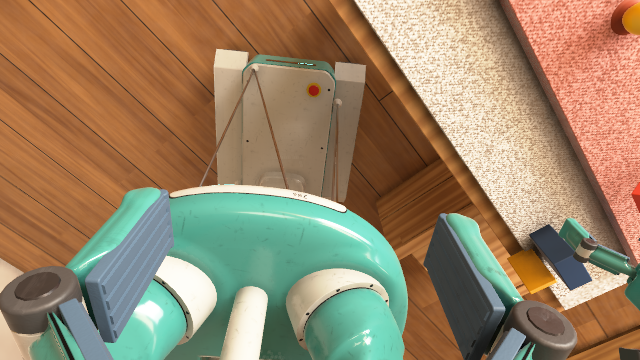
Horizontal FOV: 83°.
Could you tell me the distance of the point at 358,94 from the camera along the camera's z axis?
48.21 inches

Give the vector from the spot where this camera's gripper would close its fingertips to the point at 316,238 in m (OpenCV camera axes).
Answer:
(0.001, 0.068, 0.391)

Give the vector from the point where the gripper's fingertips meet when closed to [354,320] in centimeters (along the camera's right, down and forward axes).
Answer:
(5.2, 17.0, 34.6)

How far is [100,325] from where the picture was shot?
9.6 centimetres

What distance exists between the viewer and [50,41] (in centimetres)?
127.9

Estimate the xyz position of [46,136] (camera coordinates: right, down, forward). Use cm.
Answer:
(-110.2, -17.5, 145.4)

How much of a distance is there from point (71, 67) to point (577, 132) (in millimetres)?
1560

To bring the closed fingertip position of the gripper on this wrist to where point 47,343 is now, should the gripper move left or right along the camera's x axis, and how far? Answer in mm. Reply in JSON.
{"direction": "left", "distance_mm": 53}

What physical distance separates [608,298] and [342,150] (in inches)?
68.94

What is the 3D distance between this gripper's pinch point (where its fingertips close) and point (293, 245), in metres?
0.402

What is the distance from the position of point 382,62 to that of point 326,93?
56.4 centimetres

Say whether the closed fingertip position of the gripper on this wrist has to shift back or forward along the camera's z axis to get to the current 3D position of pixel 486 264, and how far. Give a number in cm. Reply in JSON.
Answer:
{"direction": "back", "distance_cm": 2.8}

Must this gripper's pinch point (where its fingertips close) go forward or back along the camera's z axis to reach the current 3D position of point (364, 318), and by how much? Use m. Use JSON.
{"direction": "forward", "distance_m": 0.347}

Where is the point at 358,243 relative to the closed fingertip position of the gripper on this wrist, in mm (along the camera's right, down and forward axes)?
(64, 77, 404)

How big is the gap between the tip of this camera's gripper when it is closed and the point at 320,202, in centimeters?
41.9

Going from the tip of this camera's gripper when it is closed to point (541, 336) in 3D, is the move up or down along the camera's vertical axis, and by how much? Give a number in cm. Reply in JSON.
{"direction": "down", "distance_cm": 2.0}

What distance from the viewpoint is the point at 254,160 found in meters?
1.272

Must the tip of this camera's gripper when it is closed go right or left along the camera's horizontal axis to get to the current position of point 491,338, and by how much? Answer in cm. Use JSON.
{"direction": "right", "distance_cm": 5.6}

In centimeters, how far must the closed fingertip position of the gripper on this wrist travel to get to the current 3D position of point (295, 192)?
42.6

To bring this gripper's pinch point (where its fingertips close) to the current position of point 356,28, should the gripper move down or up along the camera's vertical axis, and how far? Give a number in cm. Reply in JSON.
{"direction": "up", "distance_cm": 26.1}
